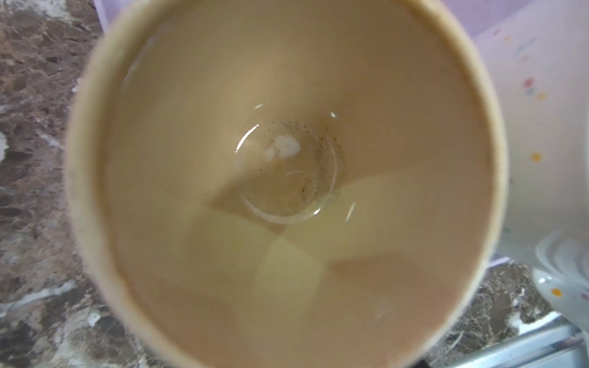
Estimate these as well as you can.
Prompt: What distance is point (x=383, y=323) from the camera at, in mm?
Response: Approx. 58mm

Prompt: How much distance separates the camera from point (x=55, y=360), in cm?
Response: Approx. 13.3cm

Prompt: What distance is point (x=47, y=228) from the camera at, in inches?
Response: Approx. 5.0in

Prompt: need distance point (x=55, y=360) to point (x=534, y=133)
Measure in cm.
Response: Approx. 22.3cm

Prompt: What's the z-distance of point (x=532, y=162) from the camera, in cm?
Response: Approx. 5.3cm

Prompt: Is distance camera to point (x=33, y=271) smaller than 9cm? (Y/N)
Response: N

